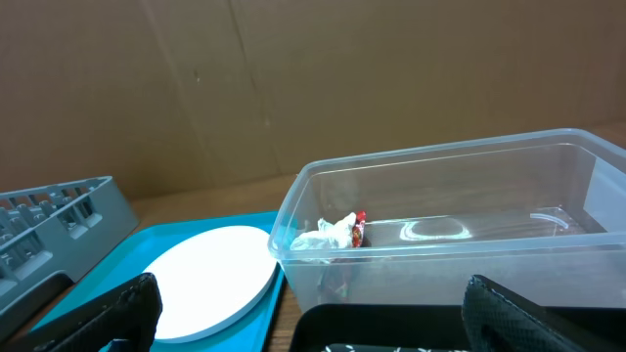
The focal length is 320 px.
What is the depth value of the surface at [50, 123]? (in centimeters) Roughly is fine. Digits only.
66

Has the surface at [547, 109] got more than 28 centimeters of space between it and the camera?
Yes

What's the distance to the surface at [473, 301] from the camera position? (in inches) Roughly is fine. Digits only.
4

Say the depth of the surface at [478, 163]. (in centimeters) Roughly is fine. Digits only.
37

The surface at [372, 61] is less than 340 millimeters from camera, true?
No

